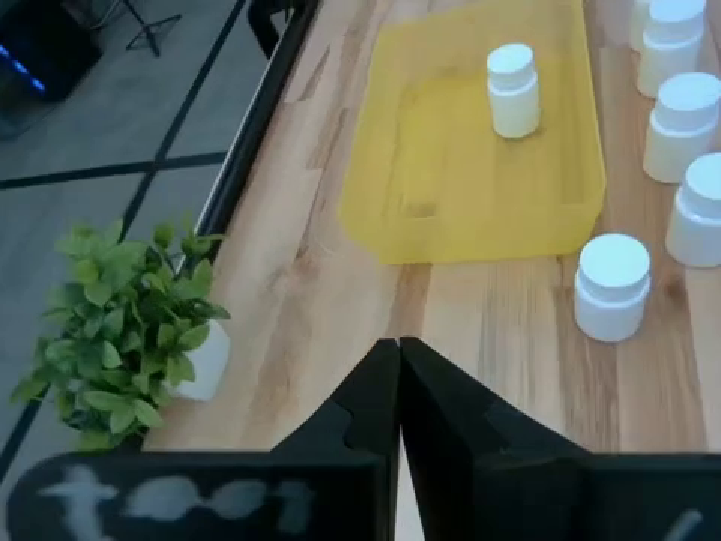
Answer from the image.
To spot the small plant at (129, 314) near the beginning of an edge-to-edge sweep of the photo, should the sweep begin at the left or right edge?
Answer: Left
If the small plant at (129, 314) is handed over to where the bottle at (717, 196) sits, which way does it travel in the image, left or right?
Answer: Right
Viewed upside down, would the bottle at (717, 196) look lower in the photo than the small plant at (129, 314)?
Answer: Yes
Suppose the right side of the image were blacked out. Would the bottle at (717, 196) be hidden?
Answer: Yes
